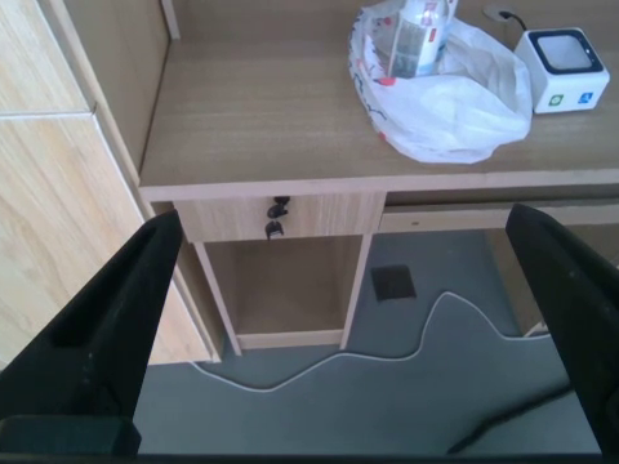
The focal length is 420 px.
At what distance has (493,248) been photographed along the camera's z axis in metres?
1.212

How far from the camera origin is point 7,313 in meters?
0.723

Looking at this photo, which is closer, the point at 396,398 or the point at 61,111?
the point at 61,111

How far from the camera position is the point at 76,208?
0.520m

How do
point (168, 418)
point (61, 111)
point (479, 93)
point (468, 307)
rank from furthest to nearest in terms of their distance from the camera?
point (468, 307) → point (168, 418) → point (479, 93) → point (61, 111)

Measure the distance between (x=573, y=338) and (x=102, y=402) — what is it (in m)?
0.103

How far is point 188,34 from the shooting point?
2.261ft

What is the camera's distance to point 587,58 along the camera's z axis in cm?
57.9

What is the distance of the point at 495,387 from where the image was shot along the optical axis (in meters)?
1.032

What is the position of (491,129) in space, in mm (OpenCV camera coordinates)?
(209, -117, 491)

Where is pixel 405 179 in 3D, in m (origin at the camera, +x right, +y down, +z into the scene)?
(0.117, -0.063, 0.520)

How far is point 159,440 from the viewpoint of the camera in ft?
3.095

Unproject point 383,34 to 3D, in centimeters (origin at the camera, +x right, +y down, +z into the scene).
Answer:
(9.1, -24.1, 52.4)

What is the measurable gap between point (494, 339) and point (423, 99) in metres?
0.820

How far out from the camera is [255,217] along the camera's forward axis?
570 mm

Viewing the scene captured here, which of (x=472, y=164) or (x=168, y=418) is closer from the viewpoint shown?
(x=472, y=164)

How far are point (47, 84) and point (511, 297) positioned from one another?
111.3 cm

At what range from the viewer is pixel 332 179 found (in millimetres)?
513

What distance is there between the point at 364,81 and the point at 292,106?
0.110m

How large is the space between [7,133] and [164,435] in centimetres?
77.0

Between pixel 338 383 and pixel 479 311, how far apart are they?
0.425m

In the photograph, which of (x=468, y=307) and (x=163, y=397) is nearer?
(x=163, y=397)

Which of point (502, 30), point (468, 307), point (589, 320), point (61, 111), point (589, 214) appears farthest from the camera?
point (468, 307)
